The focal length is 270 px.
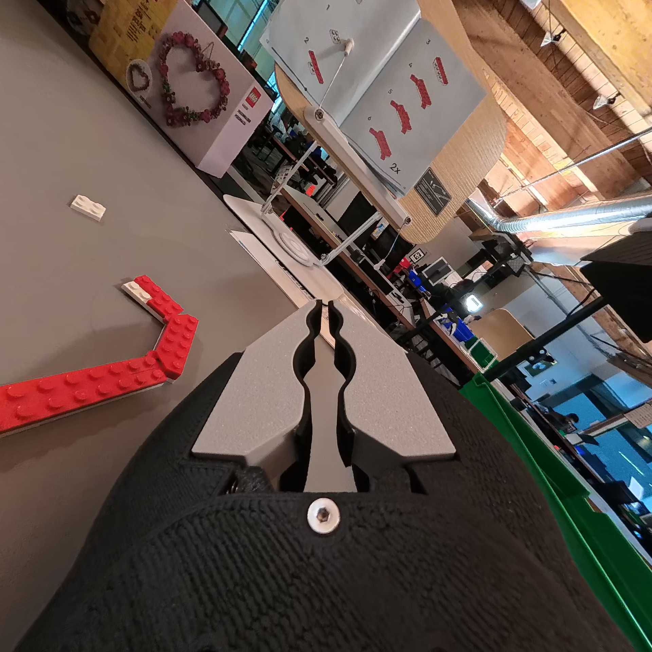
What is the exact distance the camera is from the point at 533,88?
3329mm

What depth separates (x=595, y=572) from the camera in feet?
0.429

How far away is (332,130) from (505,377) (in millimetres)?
3959

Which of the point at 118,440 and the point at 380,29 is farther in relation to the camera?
the point at 380,29

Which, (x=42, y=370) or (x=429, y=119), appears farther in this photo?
(x=429, y=119)

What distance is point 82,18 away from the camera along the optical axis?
0.409m

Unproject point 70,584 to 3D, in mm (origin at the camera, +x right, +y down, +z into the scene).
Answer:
(-43, 43, 46)

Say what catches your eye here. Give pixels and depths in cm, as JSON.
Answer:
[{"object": "angled red strip", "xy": [106, 384], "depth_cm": 11.9}, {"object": "loose white plate", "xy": [88, 207], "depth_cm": 18.9}, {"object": "grey table", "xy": [88, 141], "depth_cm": 24.8}]

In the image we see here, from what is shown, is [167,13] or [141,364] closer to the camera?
[141,364]

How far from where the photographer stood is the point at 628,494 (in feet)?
12.274

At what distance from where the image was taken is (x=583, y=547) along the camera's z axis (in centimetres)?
14.0

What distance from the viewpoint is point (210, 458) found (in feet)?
0.210

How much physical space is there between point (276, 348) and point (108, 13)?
59.7 cm

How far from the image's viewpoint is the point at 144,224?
0.750ft

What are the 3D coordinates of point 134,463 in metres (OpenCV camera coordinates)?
(-0.044, 0.032, 0.063)

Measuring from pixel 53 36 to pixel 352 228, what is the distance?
93.05 inches

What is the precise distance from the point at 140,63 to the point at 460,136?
1.559ft

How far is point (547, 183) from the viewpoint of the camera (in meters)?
4.525
